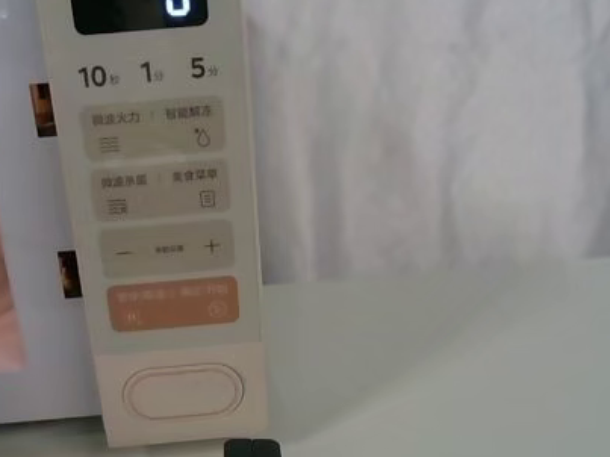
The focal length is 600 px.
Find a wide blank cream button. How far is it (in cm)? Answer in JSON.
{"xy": [200, 389], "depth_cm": 28.4}
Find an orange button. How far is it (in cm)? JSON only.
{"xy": [173, 304], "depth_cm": 26.9}
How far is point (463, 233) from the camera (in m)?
0.596
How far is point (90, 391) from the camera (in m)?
0.305
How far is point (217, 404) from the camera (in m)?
0.288
